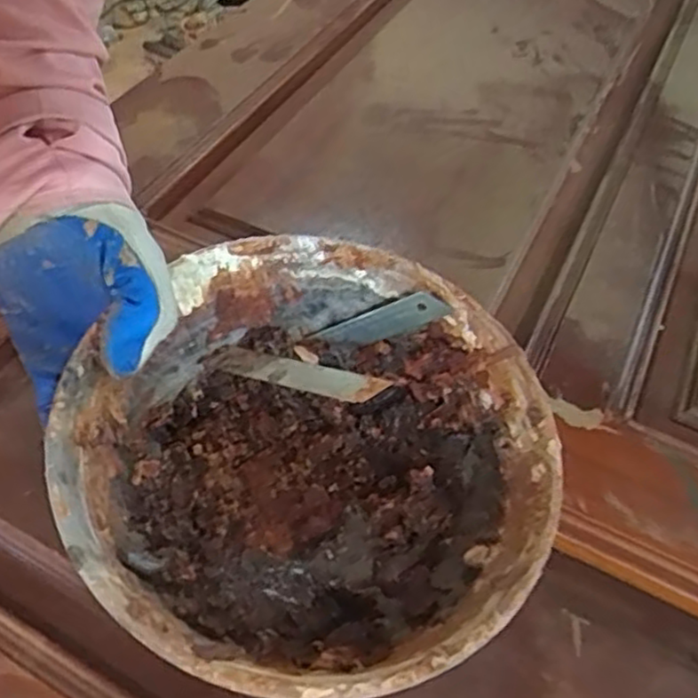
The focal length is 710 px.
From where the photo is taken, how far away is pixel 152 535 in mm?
317

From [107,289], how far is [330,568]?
6.34 inches

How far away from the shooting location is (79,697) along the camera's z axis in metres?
0.300

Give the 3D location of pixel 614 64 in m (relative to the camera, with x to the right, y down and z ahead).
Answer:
(0.251, -0.270, 0.678)

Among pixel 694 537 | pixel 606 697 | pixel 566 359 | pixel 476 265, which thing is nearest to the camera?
pixel 606 697

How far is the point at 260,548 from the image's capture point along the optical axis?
326 mm

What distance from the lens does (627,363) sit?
433mm

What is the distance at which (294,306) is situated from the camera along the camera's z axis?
0.387m

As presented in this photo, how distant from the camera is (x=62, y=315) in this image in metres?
0.339

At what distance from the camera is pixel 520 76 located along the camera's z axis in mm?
646

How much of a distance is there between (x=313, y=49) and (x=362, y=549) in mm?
502

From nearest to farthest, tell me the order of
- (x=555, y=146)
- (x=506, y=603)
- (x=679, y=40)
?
(x=506, y=603) < (x=555, y=146) < (x=679, y=40)

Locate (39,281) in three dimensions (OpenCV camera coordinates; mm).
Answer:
(-148, -33, 332)

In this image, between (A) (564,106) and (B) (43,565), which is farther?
(A) (564,106)

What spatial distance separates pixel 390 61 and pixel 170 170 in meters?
0.255

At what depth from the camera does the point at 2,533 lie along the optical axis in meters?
0.349

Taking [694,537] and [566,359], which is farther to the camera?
[566,359]

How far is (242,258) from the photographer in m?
0.359

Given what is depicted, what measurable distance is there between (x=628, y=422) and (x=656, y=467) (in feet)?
0.100

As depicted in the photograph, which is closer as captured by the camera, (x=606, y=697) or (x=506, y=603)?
(x=506, y=603)

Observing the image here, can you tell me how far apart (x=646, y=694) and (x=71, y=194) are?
0.337 meters

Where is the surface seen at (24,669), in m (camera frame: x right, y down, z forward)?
(-0.141, 0.139, 0.305)

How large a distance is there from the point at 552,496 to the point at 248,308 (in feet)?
0.588
